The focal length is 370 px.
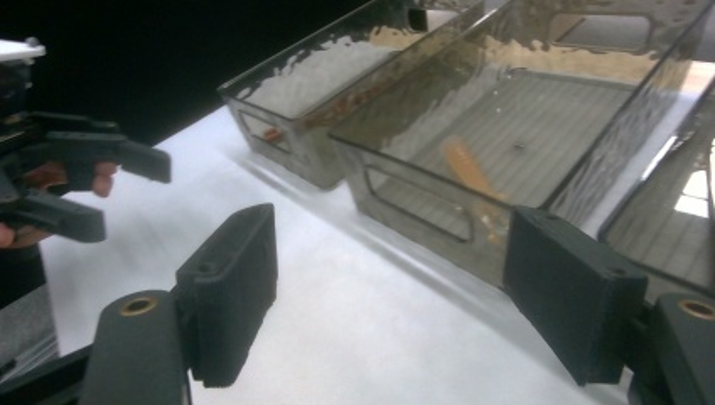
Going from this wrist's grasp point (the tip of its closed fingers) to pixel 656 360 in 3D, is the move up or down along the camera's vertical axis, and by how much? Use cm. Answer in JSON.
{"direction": "down", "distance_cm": 2.0}

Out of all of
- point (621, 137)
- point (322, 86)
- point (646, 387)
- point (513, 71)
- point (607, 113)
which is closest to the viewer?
point (646, 387)

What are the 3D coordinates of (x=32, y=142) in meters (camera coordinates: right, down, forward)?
(-0.229, -0.042, 0.257)

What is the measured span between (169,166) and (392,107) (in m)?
0.182

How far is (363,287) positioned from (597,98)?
0.902ft

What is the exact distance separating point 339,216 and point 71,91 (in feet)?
2.522

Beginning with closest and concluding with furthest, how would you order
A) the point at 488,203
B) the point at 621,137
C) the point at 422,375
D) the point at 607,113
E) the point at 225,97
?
the point at 488,203, the point at 422,375, the point at 621,137, the point at 607,113, the point at 225,97

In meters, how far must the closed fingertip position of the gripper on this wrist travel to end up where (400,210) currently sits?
0.139

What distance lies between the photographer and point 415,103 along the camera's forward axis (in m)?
0.315

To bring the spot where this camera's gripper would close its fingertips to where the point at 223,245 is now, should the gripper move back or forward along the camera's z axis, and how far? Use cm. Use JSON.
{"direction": "back", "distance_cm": 3.7}

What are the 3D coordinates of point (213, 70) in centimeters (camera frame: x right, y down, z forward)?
(-29.2, -26.9, 74.1)

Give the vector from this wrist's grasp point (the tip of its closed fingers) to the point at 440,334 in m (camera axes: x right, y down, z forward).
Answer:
(0.040, 0.071, 0.101)

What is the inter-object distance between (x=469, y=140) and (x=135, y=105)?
73.1 cm

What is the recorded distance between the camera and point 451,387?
19.2cm

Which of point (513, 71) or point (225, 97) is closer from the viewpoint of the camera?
point (225, 97)

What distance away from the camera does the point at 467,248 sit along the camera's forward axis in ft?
0.714

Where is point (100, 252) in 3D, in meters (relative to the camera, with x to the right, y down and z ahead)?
(-0.249, 0.048, 0.353)

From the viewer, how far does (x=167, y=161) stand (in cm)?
28.3

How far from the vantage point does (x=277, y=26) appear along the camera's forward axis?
0.707 meters

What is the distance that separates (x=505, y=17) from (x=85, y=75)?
2.588 ft

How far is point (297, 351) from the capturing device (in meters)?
0.228

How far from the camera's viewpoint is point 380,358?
212 mm

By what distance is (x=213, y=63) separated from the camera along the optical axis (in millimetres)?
736

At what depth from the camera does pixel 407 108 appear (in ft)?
1.019

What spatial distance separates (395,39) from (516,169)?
307 millimetres

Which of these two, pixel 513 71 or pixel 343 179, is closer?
pixel 343 179

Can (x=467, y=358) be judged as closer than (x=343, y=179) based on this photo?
Yes
